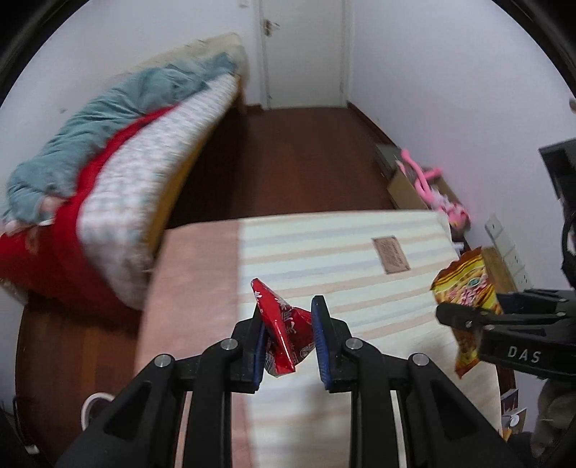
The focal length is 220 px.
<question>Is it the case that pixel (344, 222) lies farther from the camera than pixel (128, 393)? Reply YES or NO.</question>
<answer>YES</answer>
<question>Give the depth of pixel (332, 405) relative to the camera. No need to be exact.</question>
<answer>9 in</answer>
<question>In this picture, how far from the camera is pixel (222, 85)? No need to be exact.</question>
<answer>47 in</answer>
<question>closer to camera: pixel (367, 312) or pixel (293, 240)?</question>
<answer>Pixel (367, 312)</answer>
